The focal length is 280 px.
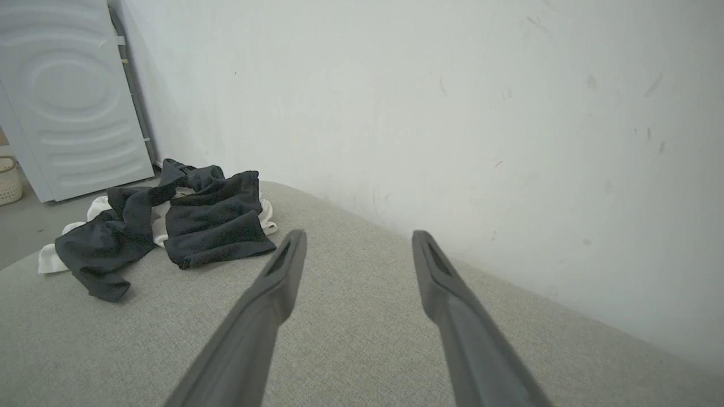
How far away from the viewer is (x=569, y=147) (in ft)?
1.231

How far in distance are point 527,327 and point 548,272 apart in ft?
0.634

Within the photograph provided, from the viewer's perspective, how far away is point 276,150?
2.656 ft

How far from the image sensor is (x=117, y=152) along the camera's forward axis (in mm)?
1385

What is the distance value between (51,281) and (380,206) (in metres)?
0.533

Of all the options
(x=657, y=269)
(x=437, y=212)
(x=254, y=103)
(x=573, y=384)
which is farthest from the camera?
(x=254, y=103)

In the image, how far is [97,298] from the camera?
0.301m

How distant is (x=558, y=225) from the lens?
0.417 m

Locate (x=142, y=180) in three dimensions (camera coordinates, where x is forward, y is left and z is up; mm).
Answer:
(1522, 1198, 132)

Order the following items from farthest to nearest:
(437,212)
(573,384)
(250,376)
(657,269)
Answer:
(437,212), (657,269), (573,384), (250,376)

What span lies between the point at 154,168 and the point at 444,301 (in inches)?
76.85

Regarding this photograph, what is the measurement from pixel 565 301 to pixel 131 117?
1840 mm

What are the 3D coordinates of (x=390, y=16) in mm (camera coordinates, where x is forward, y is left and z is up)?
(470, -53, 320)

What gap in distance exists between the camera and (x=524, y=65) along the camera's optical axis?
14.81 inches

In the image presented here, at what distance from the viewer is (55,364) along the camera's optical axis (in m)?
0.238

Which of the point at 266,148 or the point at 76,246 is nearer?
the point at 76,246

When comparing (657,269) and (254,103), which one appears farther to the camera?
(254,103)

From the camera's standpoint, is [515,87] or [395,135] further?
[395,135]

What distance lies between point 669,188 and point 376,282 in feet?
1.230

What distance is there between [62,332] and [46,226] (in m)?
1.297

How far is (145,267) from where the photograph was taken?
1.126 ft

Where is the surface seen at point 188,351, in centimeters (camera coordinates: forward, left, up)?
(24.7, 15.4, -13.3)

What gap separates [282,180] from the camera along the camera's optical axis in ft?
2.771
